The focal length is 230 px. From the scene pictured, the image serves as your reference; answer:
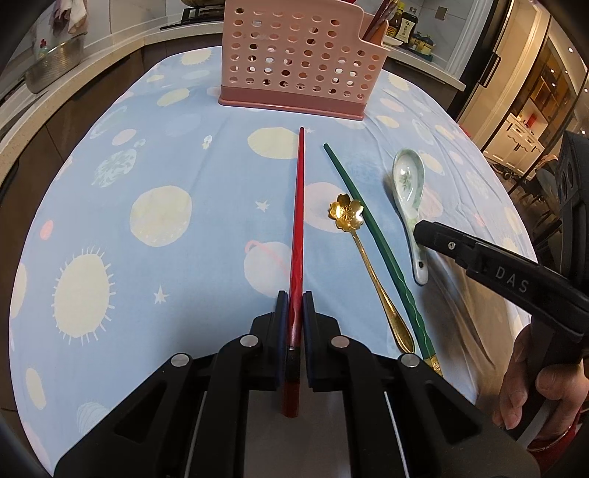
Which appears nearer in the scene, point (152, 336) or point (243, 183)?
point (152, 336)

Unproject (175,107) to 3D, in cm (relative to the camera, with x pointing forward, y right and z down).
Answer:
(21.3, -14.6, -16.0)

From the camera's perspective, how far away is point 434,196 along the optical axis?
20.3 cm

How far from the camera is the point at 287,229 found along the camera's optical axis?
0.494ft

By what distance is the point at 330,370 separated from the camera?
6.5cm

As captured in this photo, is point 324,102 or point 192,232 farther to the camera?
point 324,102

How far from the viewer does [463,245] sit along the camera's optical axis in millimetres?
113

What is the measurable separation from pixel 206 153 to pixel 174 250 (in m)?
0.094

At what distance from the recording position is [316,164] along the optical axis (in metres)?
0.189

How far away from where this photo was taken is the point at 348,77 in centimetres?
20.5

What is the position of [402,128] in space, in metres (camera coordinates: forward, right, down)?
(0.270, 0.154, -0.158)

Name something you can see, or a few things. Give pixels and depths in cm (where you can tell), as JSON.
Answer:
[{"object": "green chopstick", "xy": [368, 224], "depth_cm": 16.5}, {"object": "pink holder", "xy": [294, 62], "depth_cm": 18.6}, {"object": "white ceramic spoon", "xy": [406, 180], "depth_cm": 18.3}, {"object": "gold flower spoon", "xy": [348, 213], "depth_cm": 16.2}, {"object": "red chopstick", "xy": [299, 205], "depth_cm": 16.1}, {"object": "metal bowl", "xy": [55, 68]}]

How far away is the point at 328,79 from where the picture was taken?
0.675ft

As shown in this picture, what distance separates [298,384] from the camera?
0.099 m

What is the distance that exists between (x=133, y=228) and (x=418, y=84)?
106.7 centimetres

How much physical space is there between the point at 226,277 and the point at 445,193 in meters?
0.236

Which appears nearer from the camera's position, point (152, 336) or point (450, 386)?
point (450, 386)

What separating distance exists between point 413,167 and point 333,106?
4.97 inches
